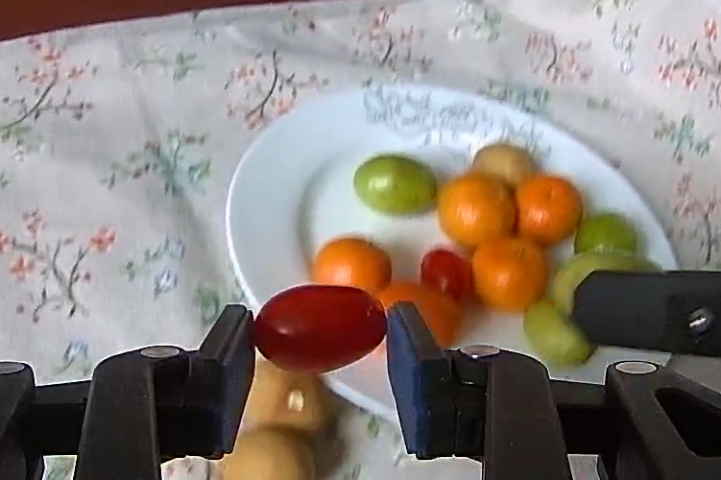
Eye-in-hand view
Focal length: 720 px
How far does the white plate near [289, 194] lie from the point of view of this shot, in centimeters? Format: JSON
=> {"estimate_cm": 30.7}
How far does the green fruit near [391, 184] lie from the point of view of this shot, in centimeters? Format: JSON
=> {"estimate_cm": 30.0}
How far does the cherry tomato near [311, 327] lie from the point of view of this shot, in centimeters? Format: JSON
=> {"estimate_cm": 14.2}
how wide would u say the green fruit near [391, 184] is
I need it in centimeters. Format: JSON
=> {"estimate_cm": 3.5}
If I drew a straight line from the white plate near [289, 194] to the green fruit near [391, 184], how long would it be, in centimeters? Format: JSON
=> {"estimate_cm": 4.4}
